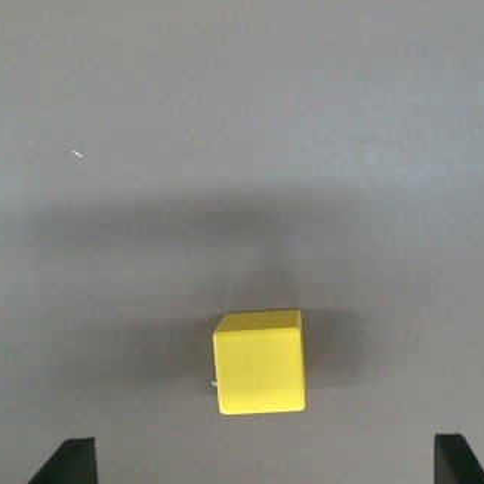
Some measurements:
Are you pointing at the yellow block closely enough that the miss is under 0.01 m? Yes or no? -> no
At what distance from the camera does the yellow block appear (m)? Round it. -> 0.32 m
